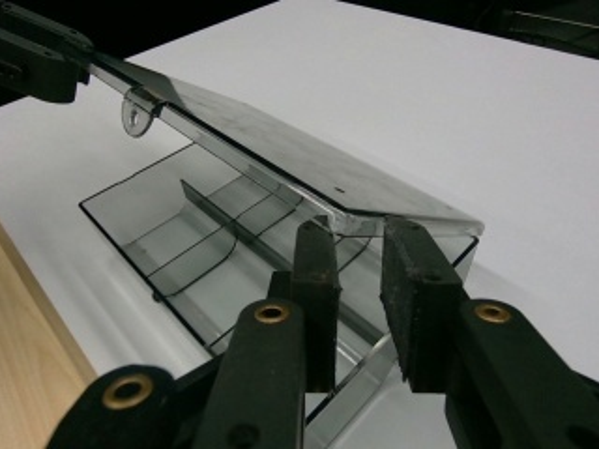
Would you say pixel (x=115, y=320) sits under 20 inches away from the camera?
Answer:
Yes.
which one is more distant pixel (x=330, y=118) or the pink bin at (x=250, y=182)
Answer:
Not in the image.
